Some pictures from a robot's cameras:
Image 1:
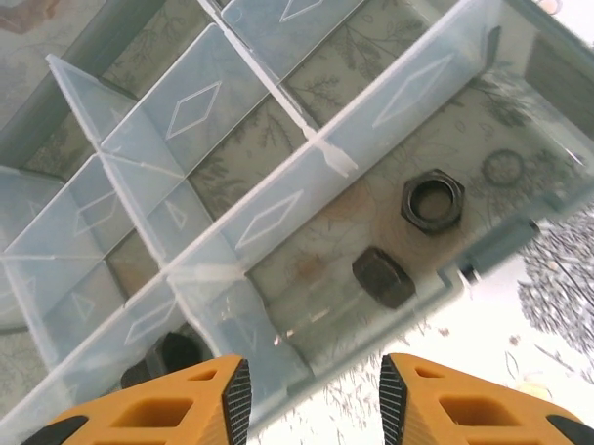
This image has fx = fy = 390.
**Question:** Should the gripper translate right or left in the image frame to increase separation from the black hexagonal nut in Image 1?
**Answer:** left

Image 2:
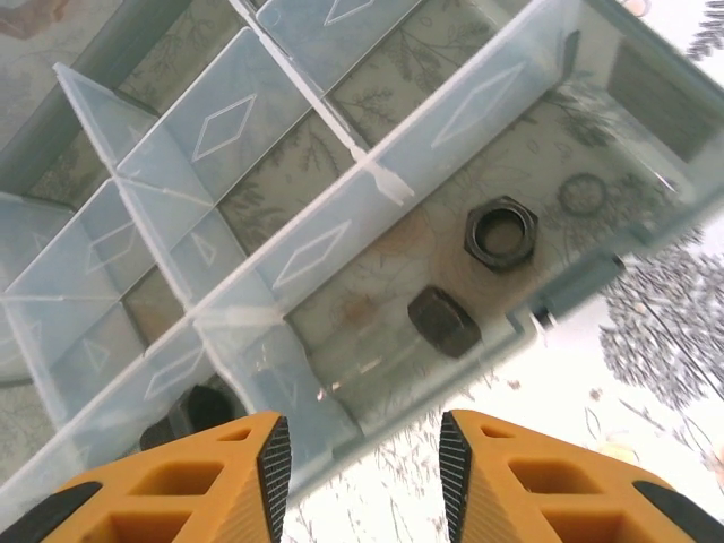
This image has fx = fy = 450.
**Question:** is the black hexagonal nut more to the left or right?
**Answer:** right

